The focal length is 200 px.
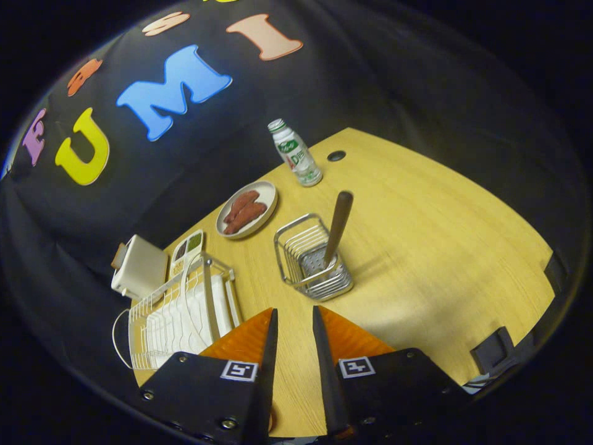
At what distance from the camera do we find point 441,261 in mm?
219

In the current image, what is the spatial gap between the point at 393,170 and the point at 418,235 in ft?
0.63

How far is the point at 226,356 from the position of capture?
0.239ft

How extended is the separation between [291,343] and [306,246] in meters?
0.19

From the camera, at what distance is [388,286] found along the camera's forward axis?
0.24 metres

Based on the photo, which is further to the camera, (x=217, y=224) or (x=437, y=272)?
(x=217, y=224)

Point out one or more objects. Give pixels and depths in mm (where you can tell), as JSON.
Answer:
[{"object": "green label", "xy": [296, 154], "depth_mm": 406}, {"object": "pale plate", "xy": [264, 214], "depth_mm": 454}, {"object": "white wire dish rack", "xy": [165, 321]}, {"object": "brown handle", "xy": [339, 222]}, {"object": "wooden table", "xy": [436, 247], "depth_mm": 236}, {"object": "small two-part dish", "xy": [187, 248], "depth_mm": 568}]

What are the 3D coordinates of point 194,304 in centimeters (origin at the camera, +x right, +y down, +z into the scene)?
(-23.3, 21.1, 38.3)

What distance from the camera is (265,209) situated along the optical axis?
19.48 inches

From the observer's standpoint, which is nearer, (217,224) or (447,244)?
(447,244)

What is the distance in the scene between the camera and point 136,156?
51.1 centimetres

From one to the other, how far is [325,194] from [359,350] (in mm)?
385

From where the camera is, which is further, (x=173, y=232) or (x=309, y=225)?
(x=173, y=232)

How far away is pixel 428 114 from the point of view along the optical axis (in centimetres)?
49.6

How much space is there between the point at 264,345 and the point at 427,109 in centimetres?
81.9

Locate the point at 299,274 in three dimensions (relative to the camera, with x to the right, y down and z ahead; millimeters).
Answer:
(4, 90, 295)

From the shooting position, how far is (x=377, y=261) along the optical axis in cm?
27.4

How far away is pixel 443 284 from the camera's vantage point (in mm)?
197
